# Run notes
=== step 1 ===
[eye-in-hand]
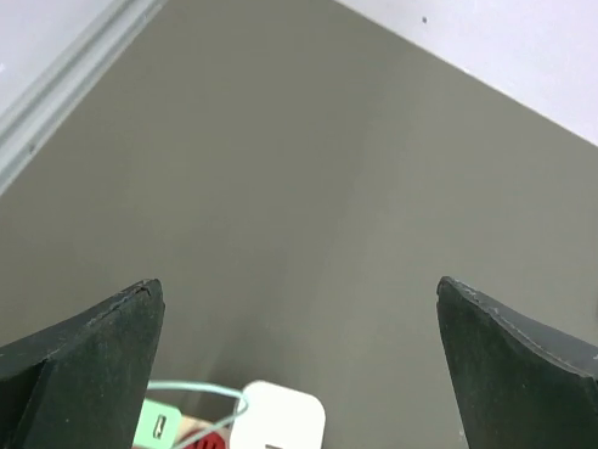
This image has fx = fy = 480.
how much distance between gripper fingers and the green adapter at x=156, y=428 0.185 m
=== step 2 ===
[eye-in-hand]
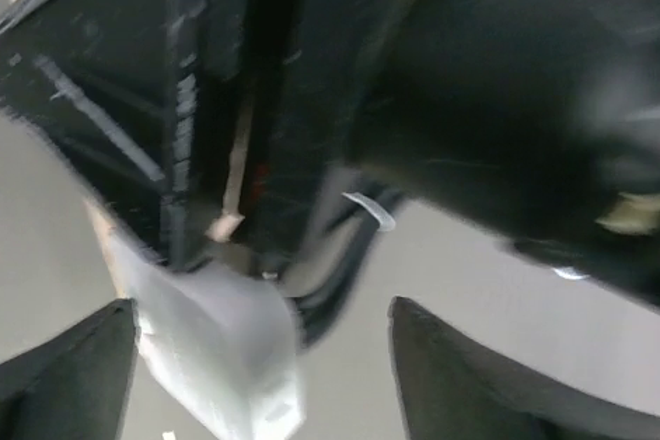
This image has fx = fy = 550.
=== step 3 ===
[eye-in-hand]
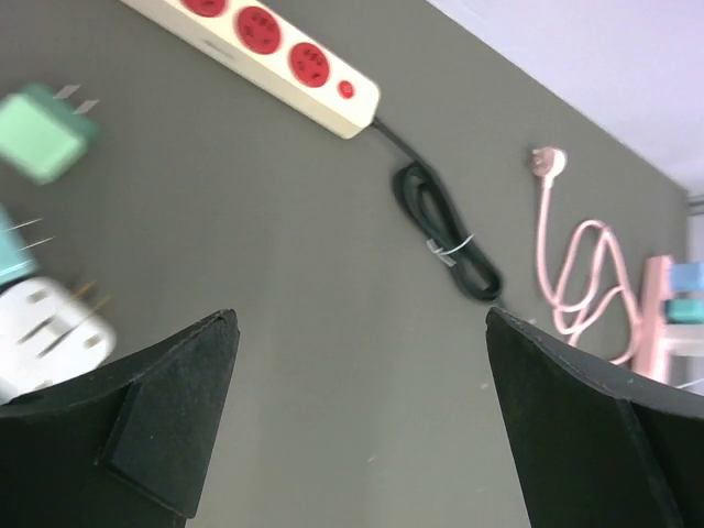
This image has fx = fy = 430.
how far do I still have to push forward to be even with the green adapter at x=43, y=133 0.136 m
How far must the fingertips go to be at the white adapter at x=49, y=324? 0.209 m
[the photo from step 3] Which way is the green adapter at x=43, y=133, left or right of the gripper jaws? Left
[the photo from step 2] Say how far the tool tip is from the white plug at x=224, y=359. 0.025 m
